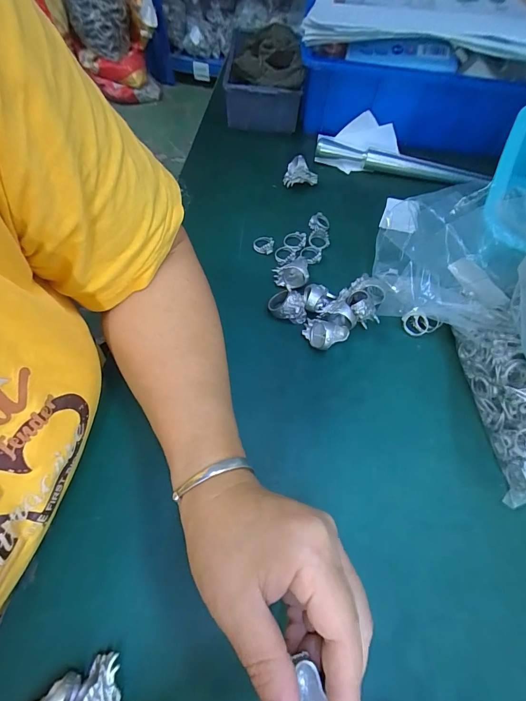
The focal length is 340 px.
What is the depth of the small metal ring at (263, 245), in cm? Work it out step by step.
Opposite edges: (252, 245), (274, 245)
Physical size: about 2.3 cm
Size in pixels = 274 - 252 = 22 px
Distance from the camera = focal length * physical size / size in pixels = 340 * 2.3 / 22 = 35.5 cm
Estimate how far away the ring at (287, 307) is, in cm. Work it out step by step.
Opposite edges: (267, 307), (304, 307)
Physical size: about 3.4 cm
Size in pixels = 304 - 267 = 37 px
Distance from the camera = focal length * physical size / size in pixels = 340 * 3.4 / 37 = 31.2 cm
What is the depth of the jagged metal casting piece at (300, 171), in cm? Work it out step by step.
Opposite edges: (283, 177), (317, 176)
Physical size: about 4.0 cm
Size in pixels = sqrt((317 - 283)^2 + (177 - 176)^2) = 34 px
Distance from the camera = focal length * physical size / size in pixels = 340 * 4.0 / 34 = 40.0 cm
